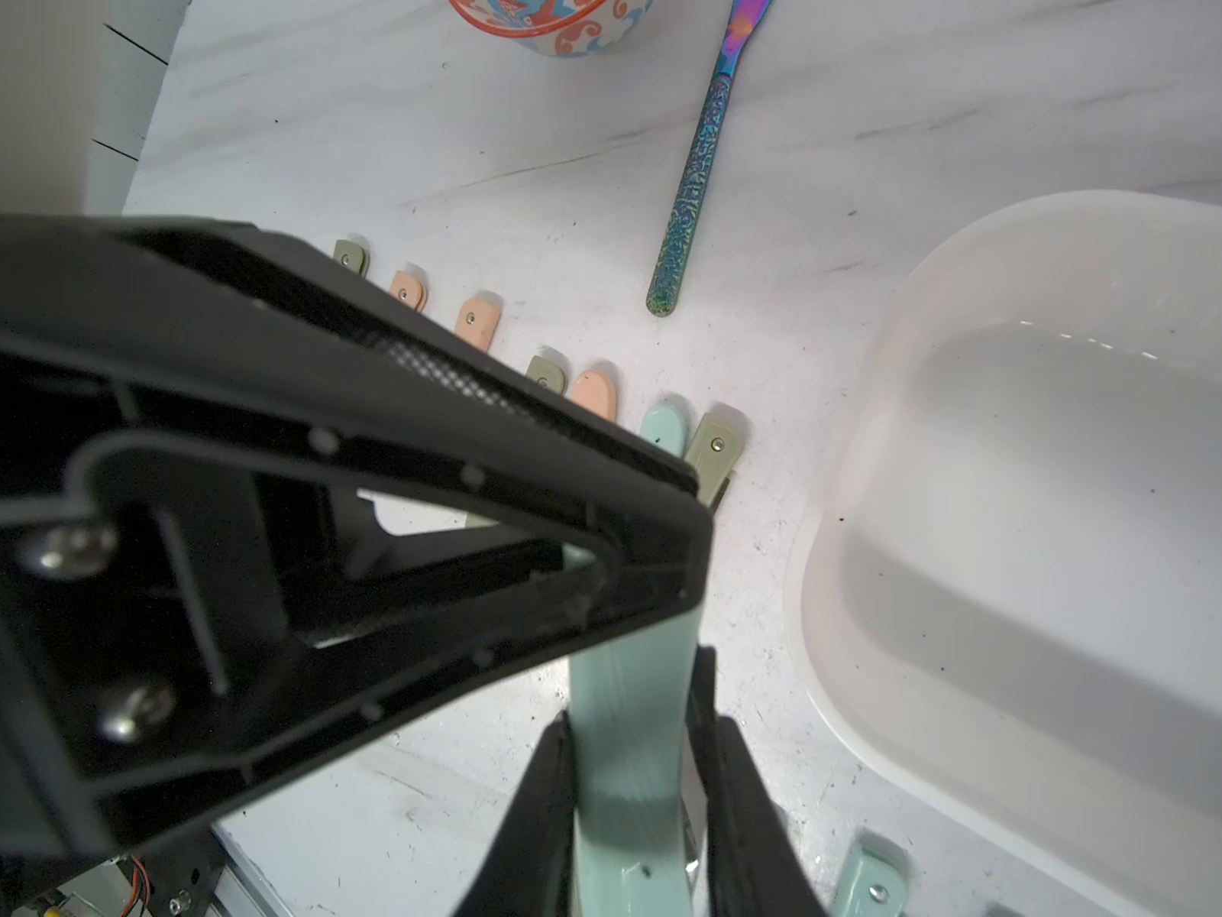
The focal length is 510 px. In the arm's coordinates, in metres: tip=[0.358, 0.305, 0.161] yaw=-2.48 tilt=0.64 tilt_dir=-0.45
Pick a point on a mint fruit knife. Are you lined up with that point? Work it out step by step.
Mint fruit knife: pixel (624, 763)
Going straight down, the gripper lands at: (644, 752)
Offset right in the image ≈ -0.001 m
Offset up in the image ≈ 0.002 m
Image right, in the arm's axes = (cos(yaw), sin(yaw)) = (cos(-2.48), sin(-2.48)) = (-0.789, -0.614)
Image up, in the arm's axes = (-sin(yaw), cos(yaw)) = (0.614, -0.789)
Move = offset right × image right + offset up × image up = -0.001 × (-0.789, -0.614) + 0.002 × (0.614, -0.789) = (0.002, -0.001) m
Goal = tip + move = (0.358, 0.305) + (0.002, -0.001) = (0.360, 0.304) m
Length of the move = √(0.002² + (-0.001)²) = 0.002 m
Lined up (within 0.02 m)? 0.002 < 0.02, so yes
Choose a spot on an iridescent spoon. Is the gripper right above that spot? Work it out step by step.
Iridescent spoon: pixel (699, 166)
Going straight down, the gripper lands at: (644, 752)
Offset right in the image ≈ -0.016 m, ignoring height (the point only appears right of the landing spot because of the viewpoint)
Offset up in the image ≈ 0.194 m
Image right, in the arm's axes = (cos(yaw), sin(yaw)) = (cos(-2.48), sin(-2.48)) = (-0.789, -0.614)
Image up, in the arm's axes = (-sin(yaw), cos(yaw)) = (0.614, -0.789)
Move = offset right × image right + offset up × image up = -0.016 × (-0.789, -0.614) + 0.194 × (0.614, -0.789) = (0.132, -0.143) m
Goal = tip + move = (0.358, 0.305) + (0.132, -0.143) = (0.490, 0.162) m
Length of the move = √(0.132² + (-0.143)²) = 0.195 m
Lined up (within 0.02 m)? 0.195 ≥ 0.02, so no
